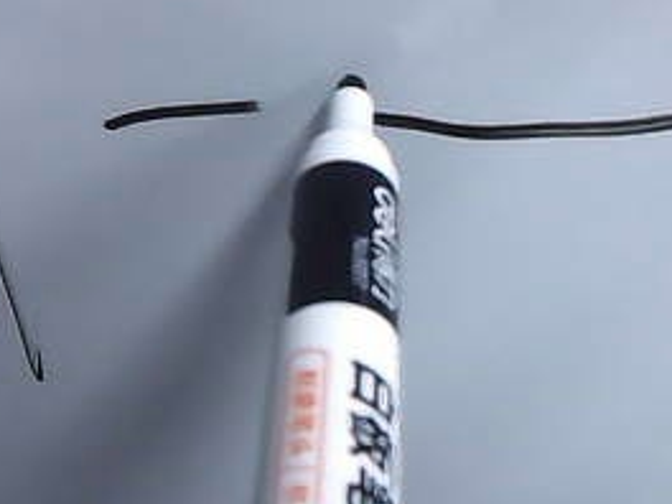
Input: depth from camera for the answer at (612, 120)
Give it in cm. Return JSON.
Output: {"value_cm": 17}
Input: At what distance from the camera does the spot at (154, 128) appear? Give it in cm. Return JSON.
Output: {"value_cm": 20}
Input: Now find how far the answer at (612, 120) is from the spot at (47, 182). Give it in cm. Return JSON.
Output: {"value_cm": 11}
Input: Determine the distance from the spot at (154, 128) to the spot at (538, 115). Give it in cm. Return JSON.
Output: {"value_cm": 7}
